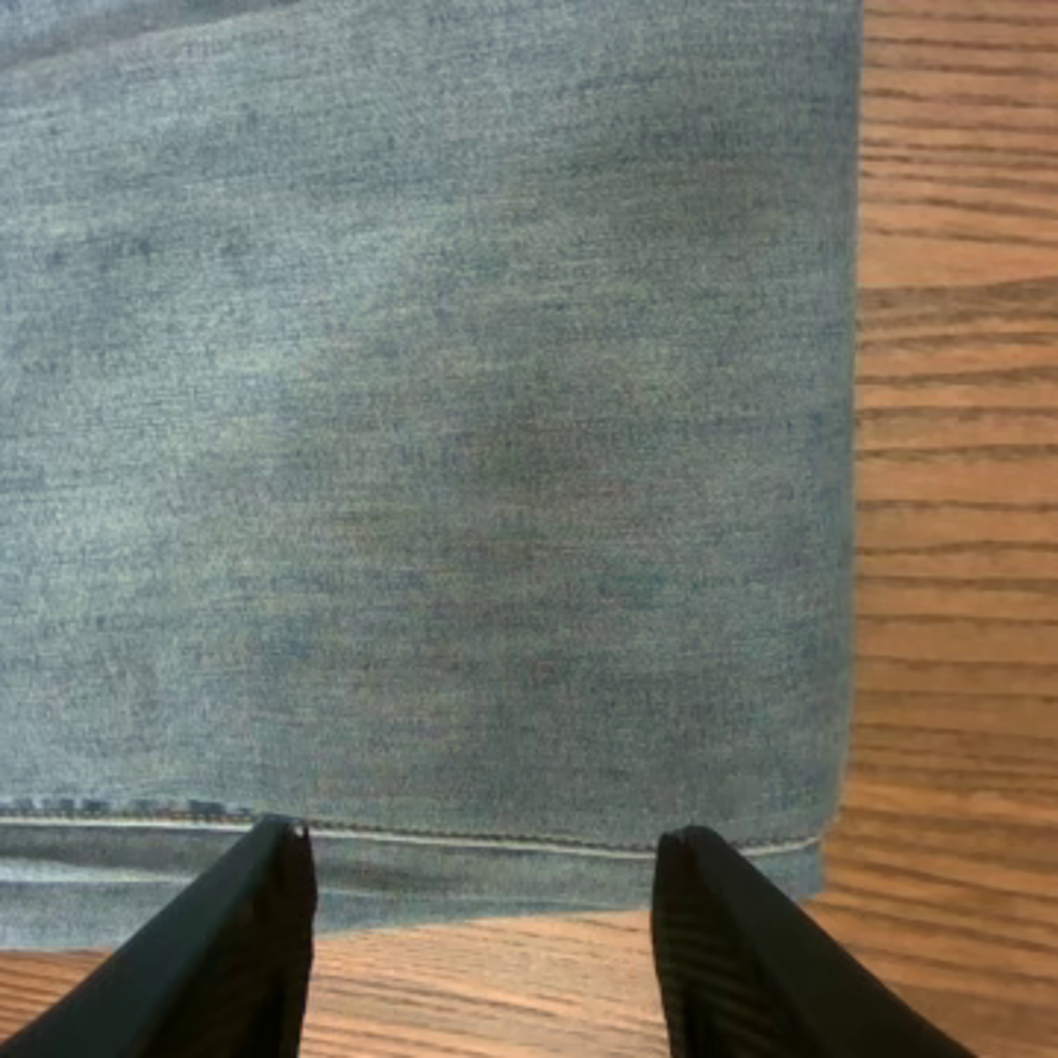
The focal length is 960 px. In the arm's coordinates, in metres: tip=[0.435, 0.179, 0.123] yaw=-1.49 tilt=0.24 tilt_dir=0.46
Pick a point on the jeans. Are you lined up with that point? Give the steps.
Jeans: at (204, 368)
Going straight down, the gripper lands at: (532, 563)
Offset right in the picture ≈ -0.076 m
Offset up in the picture ≈ 0.043 m
Picture right, in the arm's axes = (cos(yaw), sin(yaw)) = (cos(-1.49), sin(-1.49)) = (0.081, -0.997)
Picture up, in the arm's axes = (-sin(yaw), cos(yaw)) = (0.997, 0.081)
Move = offset right * picture right + offset up * picture up = -0.076 * (0.081, -0.997) + 0.043 * (0.997, 0.081) = (0.037, 0.079) m
Target = tip + move = (0.435, 0.179) + (0.037, 0.079) = (0.472, 0.258) m
Length of the move = sqrt(0.037^2 + 0.079^2) = 0.087 m
Lined up (within 0.02 m)? 0.087 >= 0.02, so no
